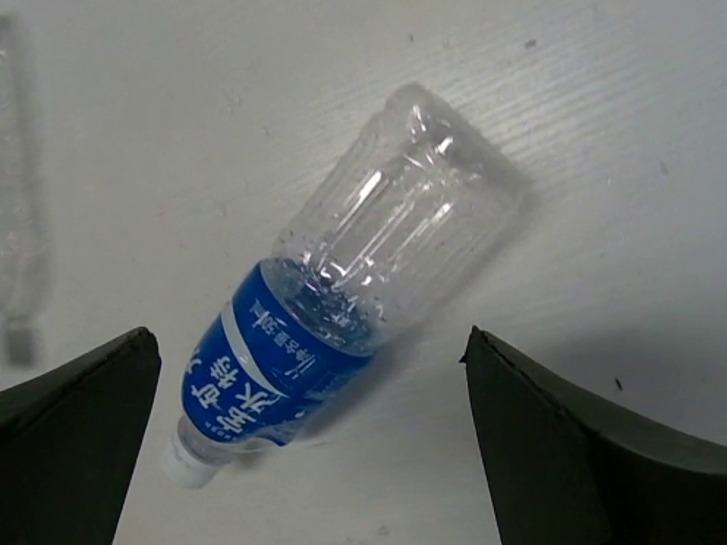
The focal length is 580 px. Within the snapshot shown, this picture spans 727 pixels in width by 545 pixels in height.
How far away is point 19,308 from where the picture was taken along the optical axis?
1.140ft

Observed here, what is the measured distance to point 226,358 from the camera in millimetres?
232

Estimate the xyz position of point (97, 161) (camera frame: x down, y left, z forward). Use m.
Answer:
(-0.063, 0.152, 0.320)

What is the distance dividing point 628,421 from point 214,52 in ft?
0.88

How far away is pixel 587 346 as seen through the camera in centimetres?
24.5

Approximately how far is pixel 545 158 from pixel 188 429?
0.20m

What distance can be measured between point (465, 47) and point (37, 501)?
0.759 ft

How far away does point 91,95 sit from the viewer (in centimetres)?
31.7

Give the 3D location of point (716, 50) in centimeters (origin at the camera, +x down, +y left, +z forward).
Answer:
(-8.4, -13.3, 22.1)

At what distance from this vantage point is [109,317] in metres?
0.33

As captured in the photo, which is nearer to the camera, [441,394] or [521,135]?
[521,135]

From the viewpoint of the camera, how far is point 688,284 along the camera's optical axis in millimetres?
231

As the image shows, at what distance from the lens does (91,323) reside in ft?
1.09

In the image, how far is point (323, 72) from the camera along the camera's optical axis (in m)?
0.27

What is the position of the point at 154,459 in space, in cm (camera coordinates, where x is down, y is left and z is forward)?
(10.9, 12.2, 32.6)

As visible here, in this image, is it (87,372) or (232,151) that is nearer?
(87,372)

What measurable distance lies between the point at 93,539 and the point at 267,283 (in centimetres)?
13.2

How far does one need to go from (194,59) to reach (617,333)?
9.52 inches

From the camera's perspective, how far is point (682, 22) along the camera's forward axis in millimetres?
224

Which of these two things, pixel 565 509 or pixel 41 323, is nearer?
pixel 565 509

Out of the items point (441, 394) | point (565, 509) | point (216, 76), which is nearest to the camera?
point (565, 509)

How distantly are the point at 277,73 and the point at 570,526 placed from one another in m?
0.25

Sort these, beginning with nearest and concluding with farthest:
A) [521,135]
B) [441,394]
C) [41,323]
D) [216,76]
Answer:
[521,135] → [441,394] → [216,76] → [41,323]
